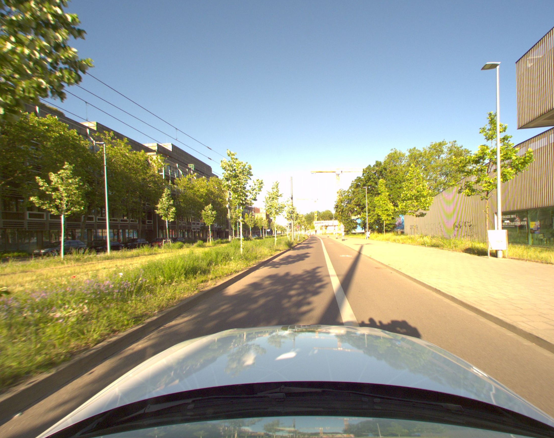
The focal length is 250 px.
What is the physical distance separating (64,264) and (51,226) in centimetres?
3401

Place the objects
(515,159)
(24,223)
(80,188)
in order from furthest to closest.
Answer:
(24,223)
(80,188)
(515,159)

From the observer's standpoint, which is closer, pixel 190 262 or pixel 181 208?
pixel 190 262

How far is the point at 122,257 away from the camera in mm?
16677

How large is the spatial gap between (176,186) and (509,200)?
61396 mm

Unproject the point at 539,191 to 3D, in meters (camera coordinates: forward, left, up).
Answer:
(15.10, -17.66, 1.82)

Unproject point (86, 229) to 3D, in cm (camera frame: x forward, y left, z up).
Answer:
(4547, 3259, -195)

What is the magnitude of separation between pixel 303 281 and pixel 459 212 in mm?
26742

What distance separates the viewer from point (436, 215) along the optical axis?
32.1 metres

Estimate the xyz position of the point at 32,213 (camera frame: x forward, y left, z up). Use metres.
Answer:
(36.57, 33.07, 0.63)

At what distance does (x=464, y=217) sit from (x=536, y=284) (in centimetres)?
2389

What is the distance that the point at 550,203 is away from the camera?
14279mm

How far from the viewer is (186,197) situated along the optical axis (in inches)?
2230

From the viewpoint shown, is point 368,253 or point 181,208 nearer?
point 368,253

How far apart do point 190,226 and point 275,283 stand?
6875 centimetres

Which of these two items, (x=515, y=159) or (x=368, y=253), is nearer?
(x=515, y=159)

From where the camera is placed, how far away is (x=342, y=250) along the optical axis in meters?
20.5

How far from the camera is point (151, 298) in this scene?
5360 mm

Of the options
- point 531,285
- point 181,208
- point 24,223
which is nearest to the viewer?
point 531,285

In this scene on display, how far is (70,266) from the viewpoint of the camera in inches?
486

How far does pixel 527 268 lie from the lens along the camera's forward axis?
7.34m

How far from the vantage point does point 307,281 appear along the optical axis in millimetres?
7545

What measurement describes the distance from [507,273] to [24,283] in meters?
14.8
